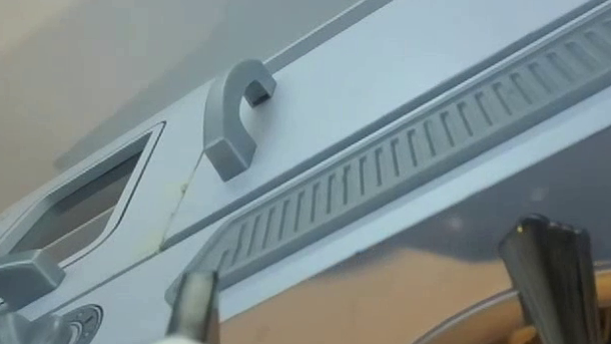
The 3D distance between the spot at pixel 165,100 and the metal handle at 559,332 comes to 511 millimeters.
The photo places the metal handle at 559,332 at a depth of 178 millimeters.
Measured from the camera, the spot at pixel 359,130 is 266 millimeters away.
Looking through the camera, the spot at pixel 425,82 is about 269 millimeters away.
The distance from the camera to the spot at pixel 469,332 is 192 millimeters.
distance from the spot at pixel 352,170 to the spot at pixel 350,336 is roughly 58 millimeters
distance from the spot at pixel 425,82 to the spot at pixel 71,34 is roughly 441 millimeters
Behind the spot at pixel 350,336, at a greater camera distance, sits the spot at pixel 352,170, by 38 millimeters.
